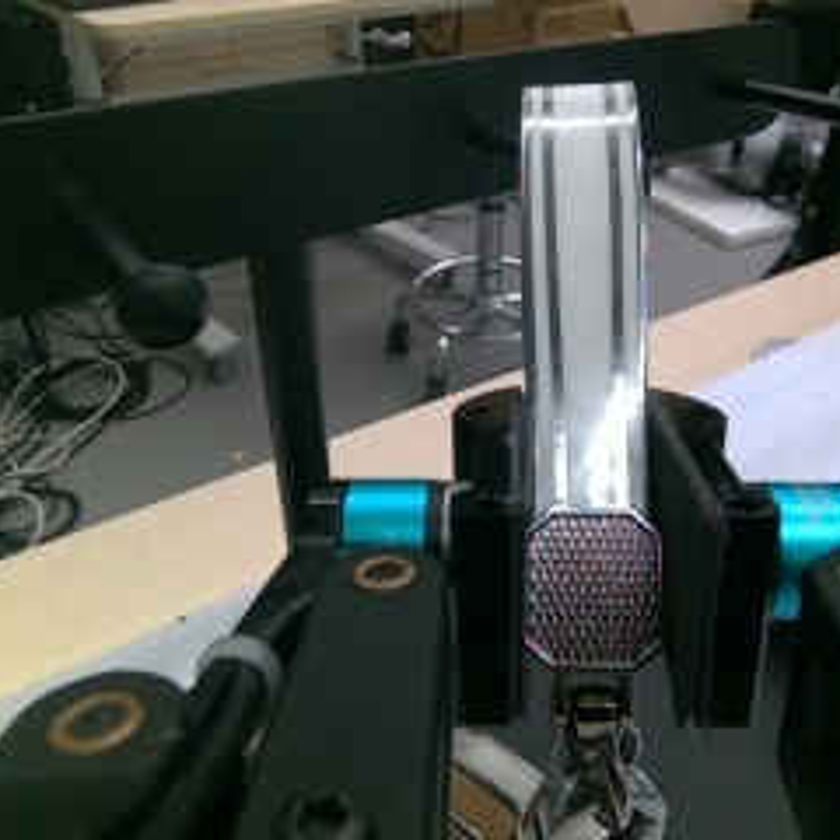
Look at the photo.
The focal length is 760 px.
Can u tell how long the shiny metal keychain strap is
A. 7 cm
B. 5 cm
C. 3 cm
A
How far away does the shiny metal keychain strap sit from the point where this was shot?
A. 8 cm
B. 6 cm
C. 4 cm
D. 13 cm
A
